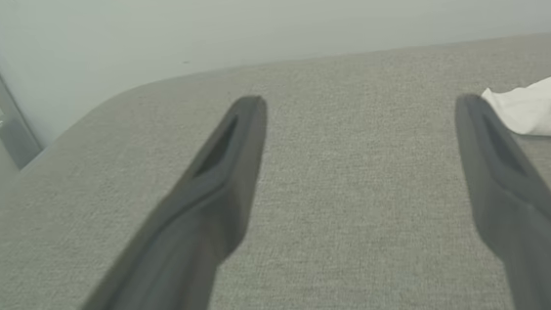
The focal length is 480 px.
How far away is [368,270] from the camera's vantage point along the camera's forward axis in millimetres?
257

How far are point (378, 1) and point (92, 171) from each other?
41.7cm

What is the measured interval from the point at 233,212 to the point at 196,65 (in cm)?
72.7

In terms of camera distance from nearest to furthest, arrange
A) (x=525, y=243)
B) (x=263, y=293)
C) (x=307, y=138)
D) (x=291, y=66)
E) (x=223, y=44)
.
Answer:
(x=525, y=243)
(x=263, y=293)
(x=307, y=138)
(x=291, y=66)
(x=223, y=44)

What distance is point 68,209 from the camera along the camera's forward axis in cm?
39.9

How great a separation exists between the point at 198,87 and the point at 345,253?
31.2 cm

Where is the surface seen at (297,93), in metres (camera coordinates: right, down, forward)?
(0.020, -0.057, 0.445)

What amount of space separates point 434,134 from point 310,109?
0.12 m

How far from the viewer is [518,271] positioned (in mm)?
71

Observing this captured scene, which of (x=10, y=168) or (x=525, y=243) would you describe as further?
(x=10, y=168)

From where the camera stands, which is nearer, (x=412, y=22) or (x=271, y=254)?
(x=271, y=254)

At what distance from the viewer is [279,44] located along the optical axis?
28.49 inches

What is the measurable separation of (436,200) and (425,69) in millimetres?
180

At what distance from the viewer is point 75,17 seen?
0.79 metres

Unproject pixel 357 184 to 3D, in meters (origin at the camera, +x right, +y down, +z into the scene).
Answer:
(0.052, 0.019, 0.311)

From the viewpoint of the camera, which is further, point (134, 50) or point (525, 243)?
point (134, 50)

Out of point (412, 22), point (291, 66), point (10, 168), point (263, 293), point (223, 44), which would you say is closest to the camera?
point (263, 293)

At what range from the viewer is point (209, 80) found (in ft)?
1.76

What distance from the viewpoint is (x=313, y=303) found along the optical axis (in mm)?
254

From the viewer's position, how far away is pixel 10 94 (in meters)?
0.93

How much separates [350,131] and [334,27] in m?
0.36

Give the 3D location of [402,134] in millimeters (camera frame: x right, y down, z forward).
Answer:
(91, -14, 339)

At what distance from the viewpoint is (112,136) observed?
48.6 cm
